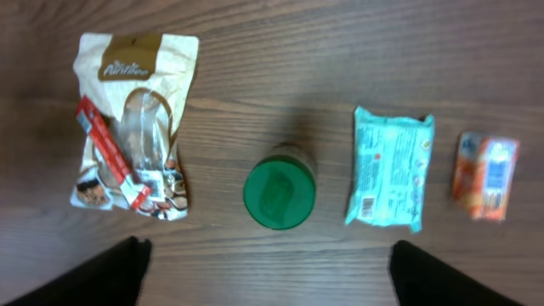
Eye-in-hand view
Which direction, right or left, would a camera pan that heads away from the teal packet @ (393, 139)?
Left.
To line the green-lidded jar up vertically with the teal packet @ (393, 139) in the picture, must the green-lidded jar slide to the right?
Yes.
